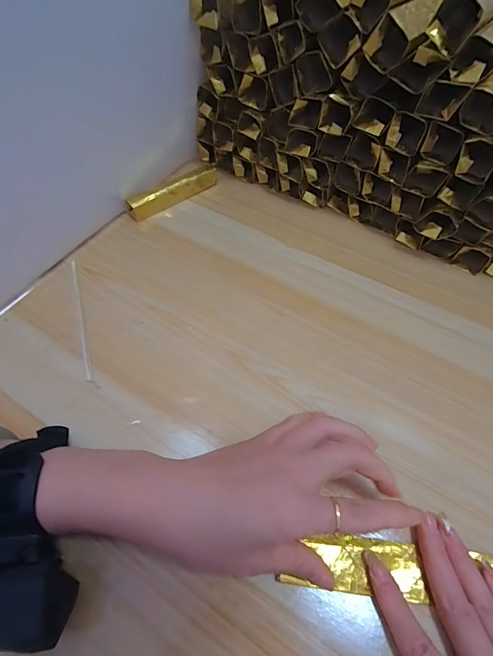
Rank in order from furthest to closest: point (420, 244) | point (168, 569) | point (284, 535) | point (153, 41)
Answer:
point (153, 41), point (420, 244), point (168, 569), point (284, 535)

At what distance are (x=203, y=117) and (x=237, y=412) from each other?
13.31 inches

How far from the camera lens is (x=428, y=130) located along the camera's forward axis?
288 mm

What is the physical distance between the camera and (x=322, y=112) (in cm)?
31.3

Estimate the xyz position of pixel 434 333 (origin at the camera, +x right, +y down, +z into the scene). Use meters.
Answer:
(0.164, 0.005, 0.303)

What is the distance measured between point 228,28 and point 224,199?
6.02 inches

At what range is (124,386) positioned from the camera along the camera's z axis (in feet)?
0.885

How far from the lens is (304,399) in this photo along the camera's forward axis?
0.877 feet

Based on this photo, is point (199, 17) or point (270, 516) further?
point (199, 17)

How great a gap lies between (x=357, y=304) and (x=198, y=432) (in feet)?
0.597

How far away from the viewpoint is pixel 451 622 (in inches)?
7.24

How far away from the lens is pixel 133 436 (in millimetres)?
247

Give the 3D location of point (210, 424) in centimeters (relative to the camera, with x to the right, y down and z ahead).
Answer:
(-2.6, 7.1, 25.4)

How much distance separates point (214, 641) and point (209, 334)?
19.7cm

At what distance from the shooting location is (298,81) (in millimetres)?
315

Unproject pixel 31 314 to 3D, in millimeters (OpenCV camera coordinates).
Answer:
(-191, -12, 308)

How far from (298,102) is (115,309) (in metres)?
0.256

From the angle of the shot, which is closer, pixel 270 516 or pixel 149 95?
pixel 270 516

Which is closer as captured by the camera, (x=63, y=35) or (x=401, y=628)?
(x=401, y=628)

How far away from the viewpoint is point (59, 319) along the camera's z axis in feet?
1.001

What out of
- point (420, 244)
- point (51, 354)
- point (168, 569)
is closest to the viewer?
point (168, 569)

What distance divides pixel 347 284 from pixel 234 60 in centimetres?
24.5

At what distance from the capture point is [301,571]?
189mm
